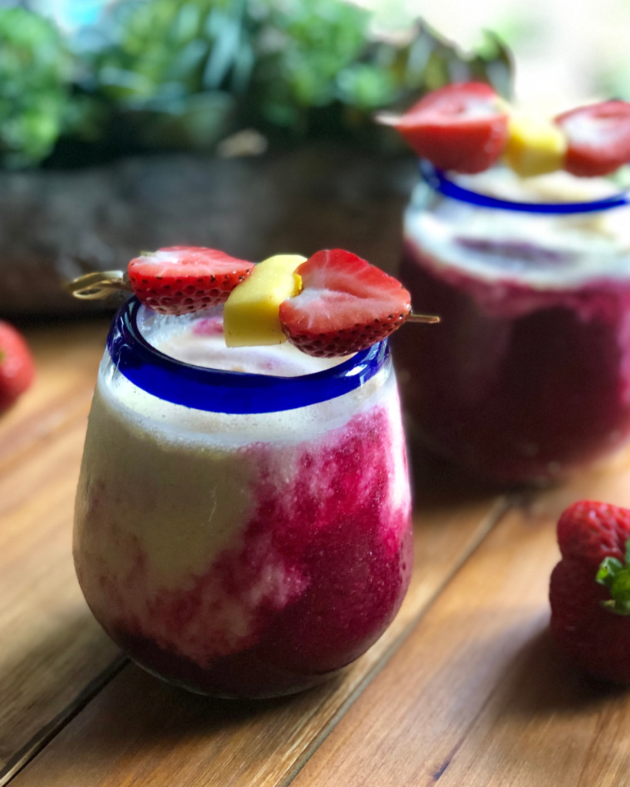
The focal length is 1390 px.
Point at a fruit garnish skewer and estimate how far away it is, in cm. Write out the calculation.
Position in the image: (267, 297)
Edge pixels: (72, 281), (437, 319)
Size in pixels = sqrt((437 - 72)**2 + (319 - 281)**2) = 367 px
Physical size ~ 10.1 cm
Depth = focal length * physical size / size in pixels = 1390 * 10.1 / 367 = 38.3 cm
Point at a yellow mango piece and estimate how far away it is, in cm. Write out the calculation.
Position in the image: (261, 302)
Edge pixels: (233, 347), (291, 254)
Size in pixels = sqrt((291 - 233)**2 + (347 - 254)**2) = 110 px
Physical size ~ 3.0 cm
Depth = focal length * physical size / size in pixels = 1390 * 3.0 / 110 = 37.9 cm
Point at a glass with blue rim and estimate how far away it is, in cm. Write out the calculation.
Position in the image: (240, 512)
Edge pixels: (137, 300), (319, 682)
Size in pixels = sqrt((319 - 137)**2 + (682 - 300)**2) = 423 px
Physical size ~ 11.8 cm
Depth = focal length * physical size / size in pixels = 1390 * 11.8 / 423 = 38.8 cm
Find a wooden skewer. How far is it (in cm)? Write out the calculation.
Position in the image: (117, 280)
Edge pixels: (67, 283), (438, 318)
Size in pixels = sqrt((438 - 67)**2 + (318 - 283)**2) = 373 px
Physical size ~ 10.9 cm
Depth = focal length * physical size / size in pixels = 1390 * 10.9 / 373 = 40.6 cm
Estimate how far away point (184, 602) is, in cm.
39.2
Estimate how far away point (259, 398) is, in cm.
37.3
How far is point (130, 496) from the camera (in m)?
0.389
